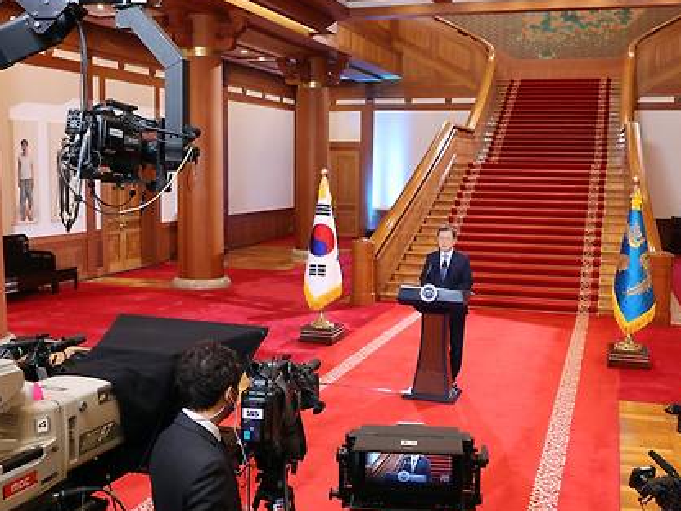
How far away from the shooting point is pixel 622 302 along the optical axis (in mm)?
7521

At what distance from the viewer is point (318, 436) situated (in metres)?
5.51

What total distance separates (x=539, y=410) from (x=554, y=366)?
142 centimetres

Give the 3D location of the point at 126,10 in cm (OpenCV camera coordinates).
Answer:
(-81, -93, 308)

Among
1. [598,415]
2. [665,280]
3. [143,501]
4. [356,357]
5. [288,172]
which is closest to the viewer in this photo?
[143,501]

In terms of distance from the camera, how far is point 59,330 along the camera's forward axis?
879cm

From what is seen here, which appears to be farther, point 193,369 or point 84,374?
point 84,374

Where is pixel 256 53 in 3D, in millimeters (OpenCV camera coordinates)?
(-1598, -3852, 15379)

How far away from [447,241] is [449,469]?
14.3 ft

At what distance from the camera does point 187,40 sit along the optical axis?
1128 cm

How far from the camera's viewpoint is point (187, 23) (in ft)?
36.8

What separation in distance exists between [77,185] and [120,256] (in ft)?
35.3

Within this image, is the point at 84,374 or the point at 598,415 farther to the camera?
the point at 598,415

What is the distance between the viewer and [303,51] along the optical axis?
1488 centimetres

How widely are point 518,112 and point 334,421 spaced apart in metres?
11.7

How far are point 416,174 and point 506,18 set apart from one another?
9182 millimetres

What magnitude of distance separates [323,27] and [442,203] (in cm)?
349

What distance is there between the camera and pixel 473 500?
2.45m

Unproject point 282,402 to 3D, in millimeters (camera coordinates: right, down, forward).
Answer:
(-189, 479, 2636)

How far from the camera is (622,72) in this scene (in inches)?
642

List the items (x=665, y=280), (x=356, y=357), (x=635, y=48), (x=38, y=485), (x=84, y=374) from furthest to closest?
(x=635, y=48)
(x=665, y=280)
(x=356, y=357)
(x=84, y=374)
(x=38, y=485)

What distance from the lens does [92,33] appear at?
12356 millimetres
